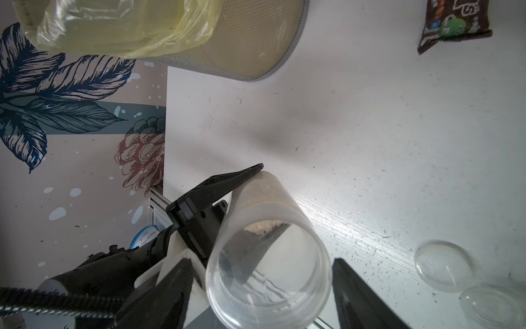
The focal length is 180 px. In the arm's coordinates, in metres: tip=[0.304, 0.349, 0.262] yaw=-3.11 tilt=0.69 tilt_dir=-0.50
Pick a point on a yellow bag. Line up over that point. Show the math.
Yellow bag: pixel (126, 29)
Going straight down, the gripper lands at: (352, 178)
Offset right in the image ≈ -0.116 m
Offset up in the image ≈ 0.135 m
Image right, in the arm's axes = (cos(yaw), sin(yaw)) = (cos(-3.11), sin(-3.11)) = (-1.000, -0.032)
Image up, in the arm's axes = (-sin(yaw), cos(yaw)) = (0.032, -1.000)
Move = offset right × image right + offset up × image up = -0.116 × (-1.000, -0.032) + 0.135 × (0.032, -1.000) = (0.120, -0.131) m
Target = tip + move = (0.304, 0.349) + (0.120, -0.131) = (0.424, 0.218) m
Length of the move = √(0.120² + (-0.131)²) = 0.178 m
Already lined up (within 0.02 m)? 0.178 ≥ 0.02, so no
